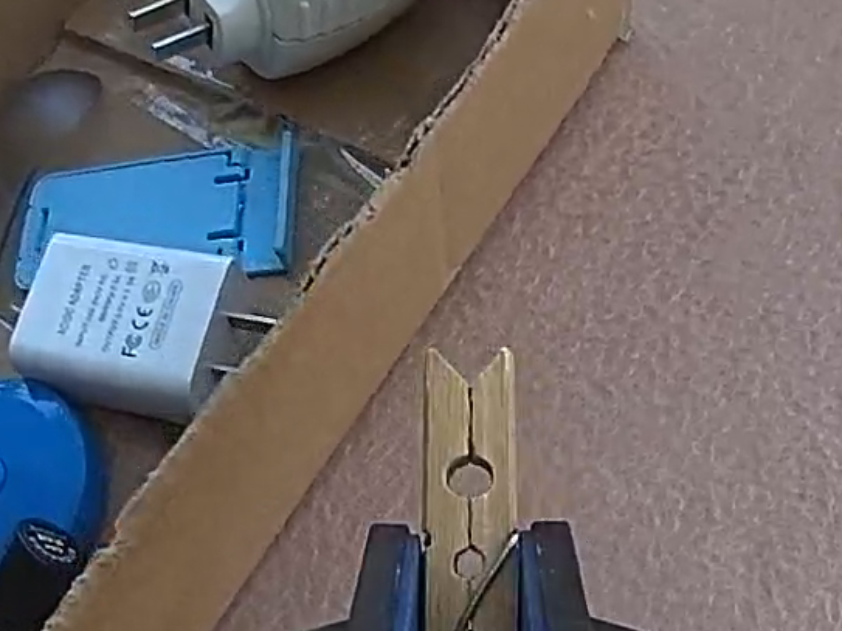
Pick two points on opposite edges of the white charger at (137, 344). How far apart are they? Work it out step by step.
Real size ≈ 3.7 cm
Opposite edges: (123, 410), (159, 246)
Apparent size = √((159 − 123)² + (410 − 246)²) = 168 px
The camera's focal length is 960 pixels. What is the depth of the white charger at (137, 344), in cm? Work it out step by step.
Distance from the camera = focal length × real size ÷ apparent size = 960 × 3.7 ÷ 168 = 21.1 cm
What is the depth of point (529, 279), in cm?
22.5
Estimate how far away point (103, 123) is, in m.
0.253
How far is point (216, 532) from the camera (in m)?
0.166
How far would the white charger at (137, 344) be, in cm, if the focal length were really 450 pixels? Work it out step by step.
Distance from the camera = focal length × real size ÷ apparent size = 450 × 3.7 ÷ 168 = 9.9 cm
